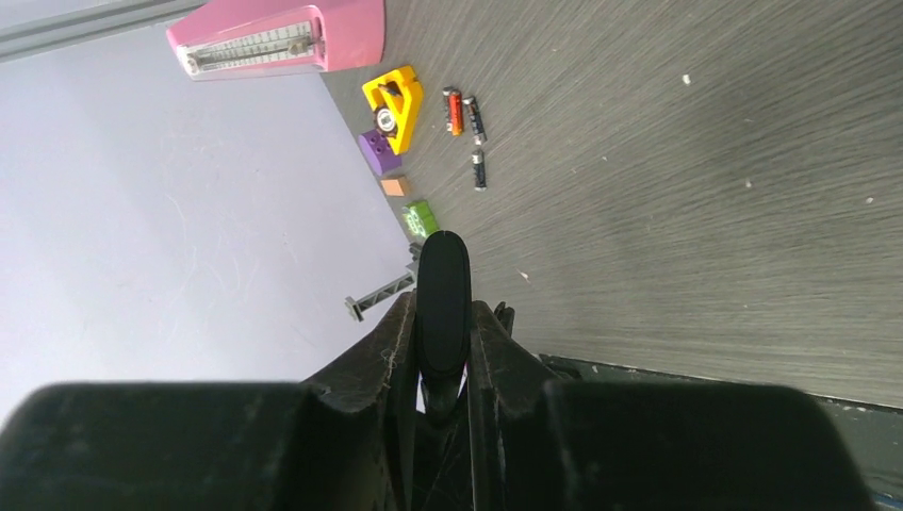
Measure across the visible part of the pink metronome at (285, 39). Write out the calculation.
Actual size ≈ 20.6 cm
Opposite edges: (168, 39), (383, 39)
Size in pixels = 383 − 168 = 215 px
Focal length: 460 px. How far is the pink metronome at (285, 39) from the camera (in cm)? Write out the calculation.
Distance = focal length × actual size / size in pixels = 460 × 20.6 / 215 = 44.1 cm
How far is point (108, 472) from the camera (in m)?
0.03
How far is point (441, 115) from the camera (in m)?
0.47
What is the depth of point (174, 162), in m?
0.73
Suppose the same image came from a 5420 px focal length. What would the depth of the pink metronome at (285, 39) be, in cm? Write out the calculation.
Distance = focal length × actual size / size in pixels = 5420 × 20.6 / 215 = 519.3 cm
